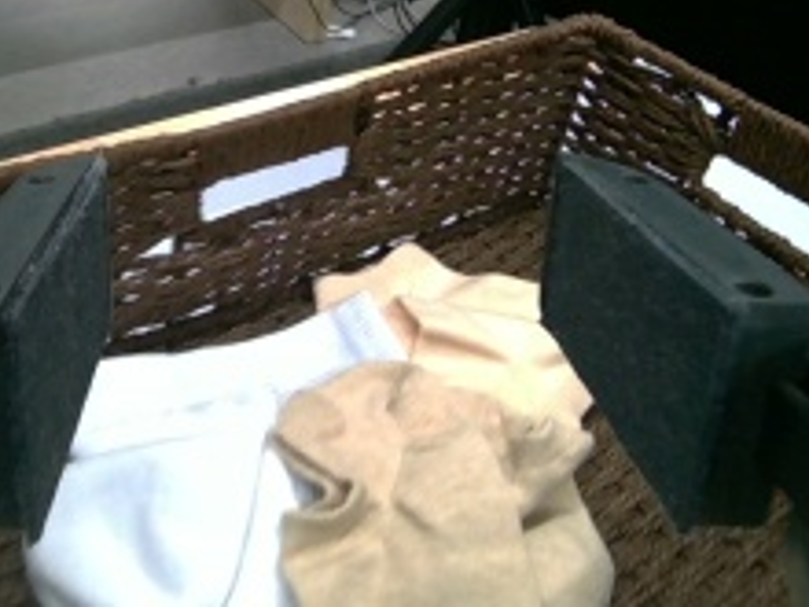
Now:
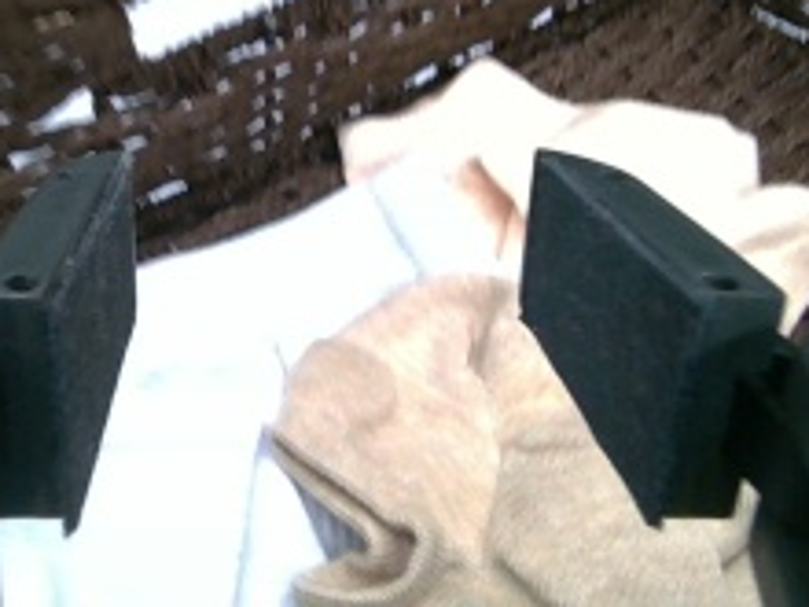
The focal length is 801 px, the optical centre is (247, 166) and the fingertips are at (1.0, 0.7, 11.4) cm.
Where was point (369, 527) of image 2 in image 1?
[326, 483]
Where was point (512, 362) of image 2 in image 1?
[412, 407]
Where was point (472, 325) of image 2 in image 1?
[390, 389]
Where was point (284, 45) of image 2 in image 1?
[286, 222]
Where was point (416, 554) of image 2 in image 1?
[351, 494]
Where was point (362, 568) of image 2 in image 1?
[321, 505]
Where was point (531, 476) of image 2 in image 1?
[418, 462]
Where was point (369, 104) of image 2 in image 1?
[334, 266]
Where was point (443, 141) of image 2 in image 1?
[379, 289]
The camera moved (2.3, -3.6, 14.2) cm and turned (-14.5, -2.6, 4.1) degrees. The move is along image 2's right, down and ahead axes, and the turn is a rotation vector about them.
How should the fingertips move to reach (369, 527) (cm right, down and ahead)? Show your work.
In image 1: (326, 483)
Lens distortion: small
With the camera's turn undone = (326, 483) rotated by (14.5, 2.6, -4.1) degrees = (371, 260)
Parallax in y = 260 - 527 = -267 px
Pixels from centre = 260 - 166 = 94 px
Depth = (focal length × move down - pixels from centre × move ahead) / parallax = (801 × (-3.6) - 94 × 14.2) / (-267) = (-2883.6 - 1334.8) / (-267) = -4218.4 / (-267) = 15.8 cm
Right of the camera = (x - centre x) × depth / focal length = (369 - 247) × 15.8 / 801 = 2.4 cm
Down from the camera = (y - centre y) × depth / focal length = (527 - 166) × 15.8 / 801 = 7.1 cm
Offset = (right, down, depth) - fingertips = (2.4, 7.1, 15.8) - (1.0, 0.7, 11.4) = (1.4, 6.4, 4.4) cm
Between the fingers? no
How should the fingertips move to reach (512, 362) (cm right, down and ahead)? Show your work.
In image 1: (412, 407)
Lens distortion: small
With the camera's turn undone = (412, 407) rotated by (14.5, 2.6, -4.1) degrees = (452, 186)
Parallax in y = 186 - 362 = -176 px
Pixels from centre = 186 - 166 = 20 px
Depth = (focal length × move down - pixels from centre × move ahead) / parallax = (801 × (-3.6) - 20 × 14.2) / (-176) = (-2883.6 - 284) / (-176) = -3167.6 / (-176) = 18.0 cm
Right of the camera = (x - centre x) × depth / focal length = (512 - 247) × 18.0 / 801 = 6.0 cm
Down from the camera = (y - centre y) × depth / focal length = (362 - 166) × 18.0 / 801 = 4.4 cm
Offset = (right, down, depth) - fingertips = (6.0, 4.4, 18.0) - (1.0, 0.7, 11.4) = (5.0, 3.7, 6.6) cm
Between the fingers? no
